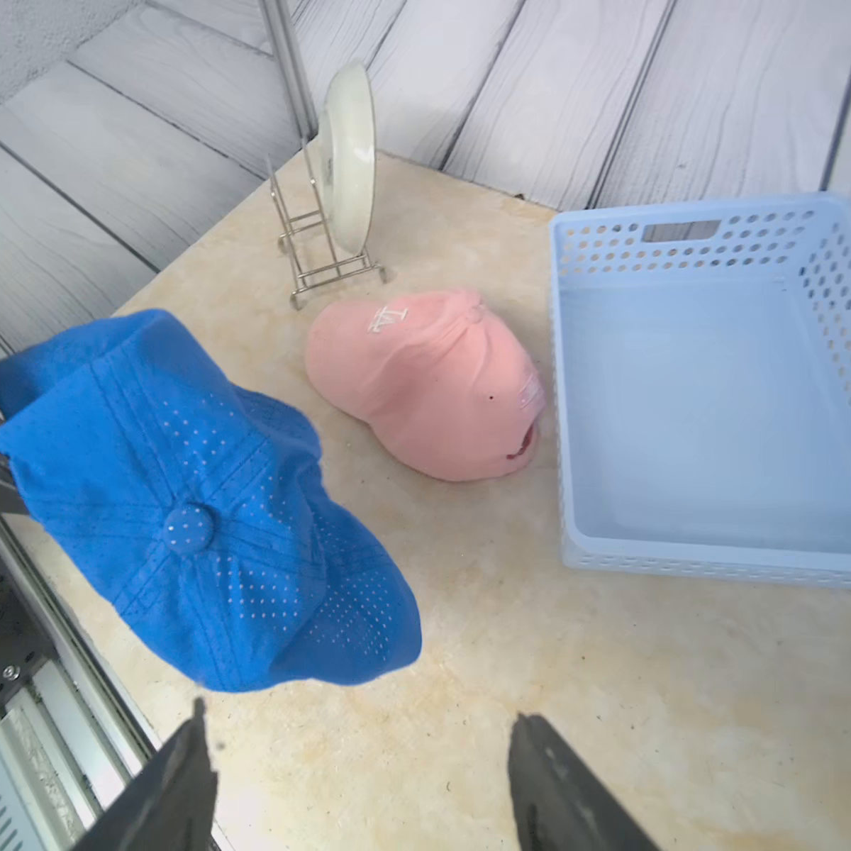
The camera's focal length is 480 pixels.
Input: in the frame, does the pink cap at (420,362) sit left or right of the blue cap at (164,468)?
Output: Right
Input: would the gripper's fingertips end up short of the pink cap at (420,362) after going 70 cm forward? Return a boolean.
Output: False
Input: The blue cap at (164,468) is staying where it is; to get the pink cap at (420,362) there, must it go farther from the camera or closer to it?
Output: Closer
